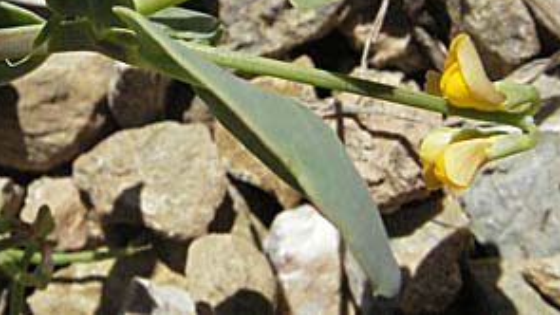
The yellow flower located at (466, 78) sits 149 mm from the camera.
The maximum extent of the small leaf located at (287, 147) is roughly 33 mm.
A ruler laid along the pale green stem located at (348, 84) would read about 34 mm.
